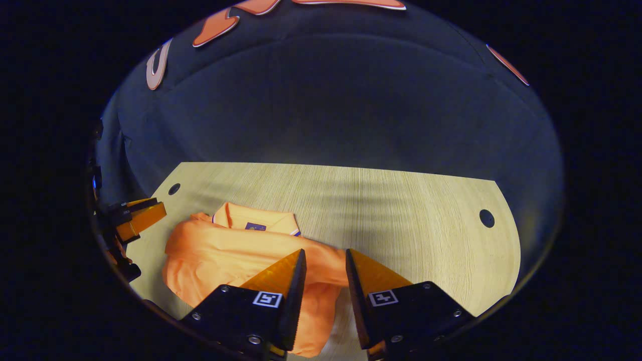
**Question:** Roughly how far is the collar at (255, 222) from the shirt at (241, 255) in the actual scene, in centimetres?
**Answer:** ~6.8 cm.

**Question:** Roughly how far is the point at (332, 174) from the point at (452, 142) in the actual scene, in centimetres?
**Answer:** ~24.7 cm.

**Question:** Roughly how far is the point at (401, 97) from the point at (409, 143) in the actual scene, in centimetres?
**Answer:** ~9.8 cm.

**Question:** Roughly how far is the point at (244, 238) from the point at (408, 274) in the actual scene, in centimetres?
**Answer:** ~23.9 cm.

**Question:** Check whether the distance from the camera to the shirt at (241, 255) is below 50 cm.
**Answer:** Yes.

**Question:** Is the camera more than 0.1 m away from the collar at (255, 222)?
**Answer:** Yes.

